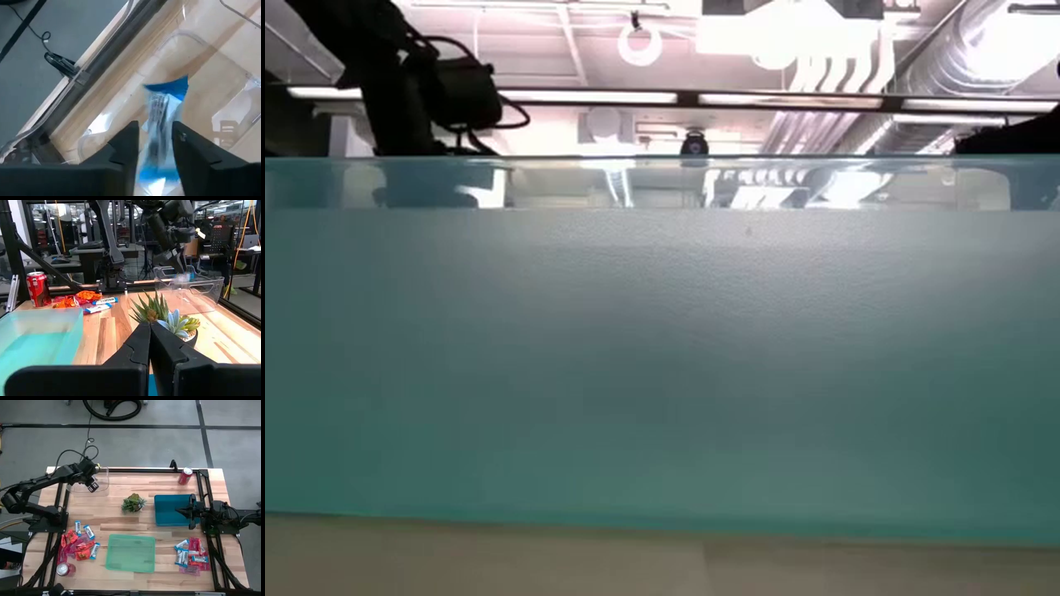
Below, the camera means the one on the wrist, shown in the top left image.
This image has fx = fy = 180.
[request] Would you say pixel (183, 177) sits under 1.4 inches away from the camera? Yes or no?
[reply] no
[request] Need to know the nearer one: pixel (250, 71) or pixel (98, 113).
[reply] pixel (250, 71)
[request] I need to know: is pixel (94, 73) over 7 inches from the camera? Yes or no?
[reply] yes
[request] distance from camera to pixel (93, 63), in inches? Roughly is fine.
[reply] around 9 inches
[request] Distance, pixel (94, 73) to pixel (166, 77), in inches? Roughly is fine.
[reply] around 4 inches
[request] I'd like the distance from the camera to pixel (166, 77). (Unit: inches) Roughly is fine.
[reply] around 9 inches
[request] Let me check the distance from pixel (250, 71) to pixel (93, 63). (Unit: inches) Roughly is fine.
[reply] around 8 inches
